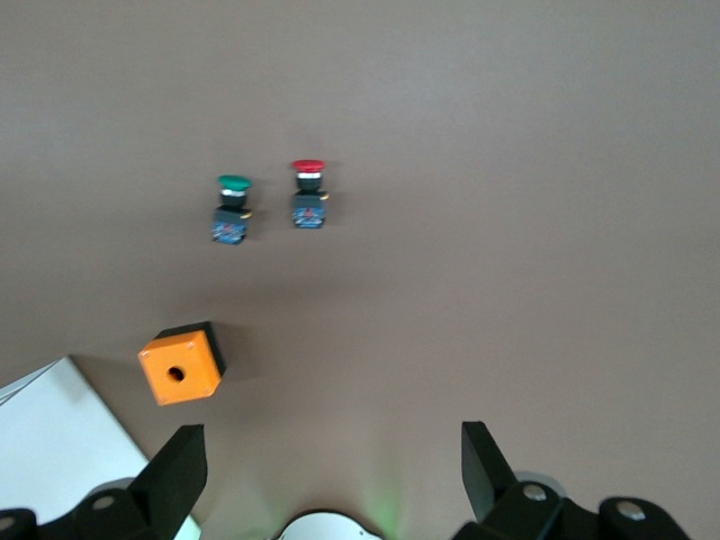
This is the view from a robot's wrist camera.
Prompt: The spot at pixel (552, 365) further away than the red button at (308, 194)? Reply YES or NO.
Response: YES

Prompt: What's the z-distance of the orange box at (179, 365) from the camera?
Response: 0.536 m

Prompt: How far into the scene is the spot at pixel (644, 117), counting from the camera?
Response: 0.512 m

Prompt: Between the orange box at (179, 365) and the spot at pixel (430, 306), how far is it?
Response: 0.328 m

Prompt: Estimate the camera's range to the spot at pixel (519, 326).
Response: 0.594 m

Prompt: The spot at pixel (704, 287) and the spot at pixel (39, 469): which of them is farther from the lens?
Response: the spot at pixel (704, 287)

